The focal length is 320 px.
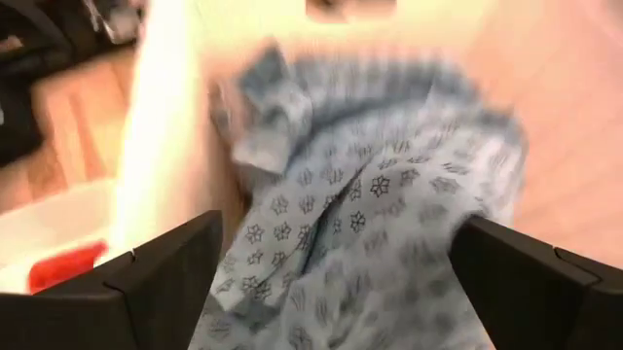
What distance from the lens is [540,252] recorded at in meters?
0.072

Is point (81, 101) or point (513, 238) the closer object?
point (513, 238)

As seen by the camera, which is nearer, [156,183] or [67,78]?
[156,183]

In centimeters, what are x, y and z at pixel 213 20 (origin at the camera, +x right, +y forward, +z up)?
(-7.7, 25.1, 12.3)

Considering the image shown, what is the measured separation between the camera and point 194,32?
0.244 m

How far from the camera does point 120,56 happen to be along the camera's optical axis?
19.59 inches

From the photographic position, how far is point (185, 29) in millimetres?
233

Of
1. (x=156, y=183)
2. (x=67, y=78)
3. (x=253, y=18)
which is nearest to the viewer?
(x=156, y=183)

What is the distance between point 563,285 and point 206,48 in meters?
0.271

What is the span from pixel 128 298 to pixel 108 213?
1.041ft

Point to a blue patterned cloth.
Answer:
[360,233]

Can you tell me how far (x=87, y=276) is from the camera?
0.063 m

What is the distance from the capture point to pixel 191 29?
0.787 ft

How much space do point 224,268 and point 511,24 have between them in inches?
10.62

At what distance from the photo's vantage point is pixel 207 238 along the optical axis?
9.3cm

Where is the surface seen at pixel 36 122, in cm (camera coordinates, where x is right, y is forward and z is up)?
(-36.9, 42.2, 7.1)

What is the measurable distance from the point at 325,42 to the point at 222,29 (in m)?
0.088

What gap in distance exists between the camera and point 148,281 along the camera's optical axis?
0.213 feet
